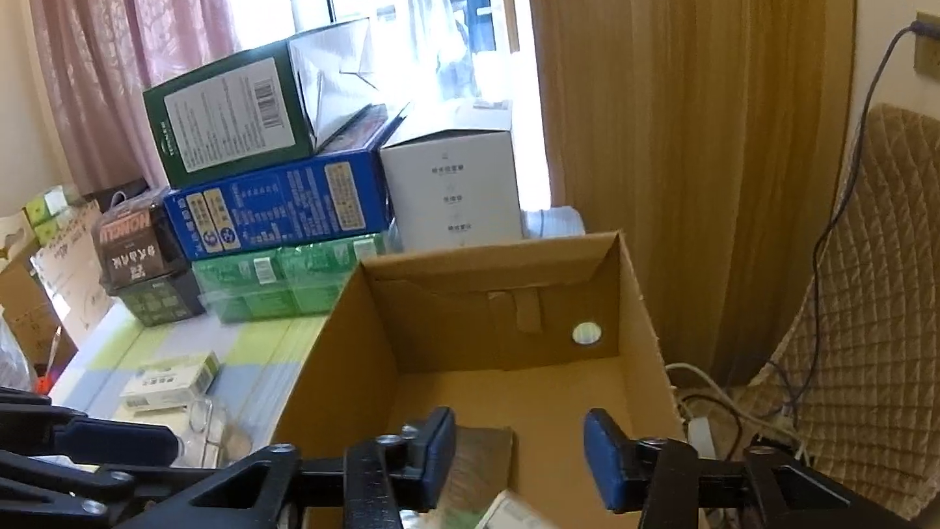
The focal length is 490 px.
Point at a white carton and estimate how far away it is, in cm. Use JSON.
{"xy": [449, 170], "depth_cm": 46.5}
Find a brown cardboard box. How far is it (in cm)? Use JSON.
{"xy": [464, 329], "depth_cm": 41.4}
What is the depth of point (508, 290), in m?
0.388
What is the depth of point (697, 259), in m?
0.761
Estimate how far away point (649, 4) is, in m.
0.525
